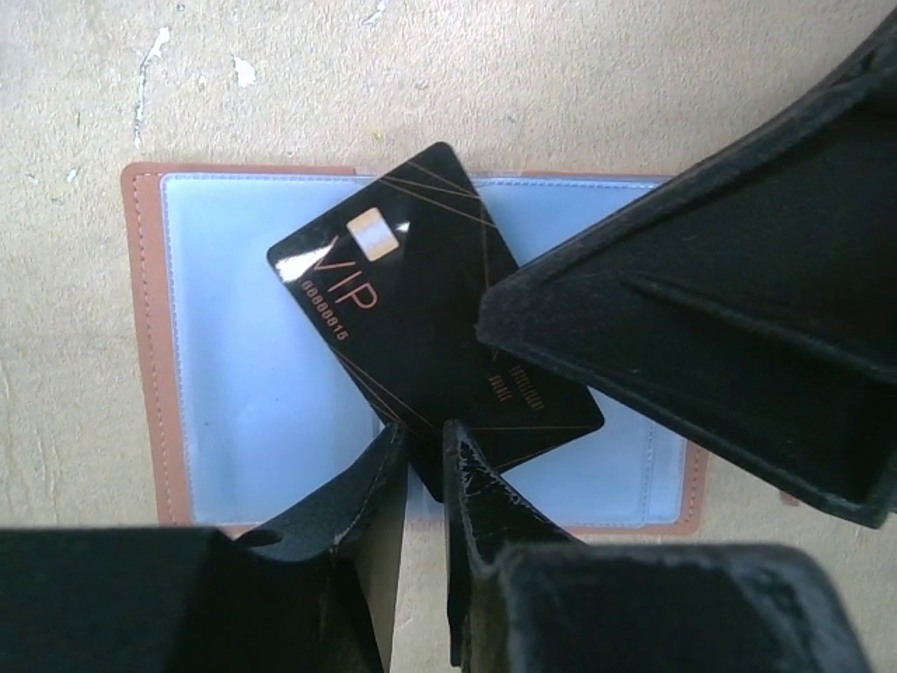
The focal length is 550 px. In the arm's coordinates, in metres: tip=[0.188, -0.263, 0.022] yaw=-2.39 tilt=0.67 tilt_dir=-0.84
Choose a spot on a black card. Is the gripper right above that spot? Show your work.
Black card: at (390, 272)
Going straight down, the gripper lands at: (425, 433)
Offset right in the picture ≈ -0.009 m
Offset up in the picture ≈ 0.044 m
Picture right, in the arm's axes = (cos(yaw), sin(yaw)) = (cos(-2.39), sin(-2.39)) = (-0.731, -0.683)
Picture up, in the arm's axes = (-sin(yaw), cos(yaw)) = (0.683, -0.731)
Move = offset right × picture right + offset up × picture up = -0.009 × (-0.731, -0.683) + 0.044 × (0.683, -0.731) = (0.037, -0.026) m
Target = tip + move = (0.188, -0.263) + (0.037, -0.026) = (0.225, -0.289) m
Length of the move = √(0.037² + (-0.026)²) = 0.045 m
Lined up (within 0.02 m)? 0.045 ≥ 0.02, so no
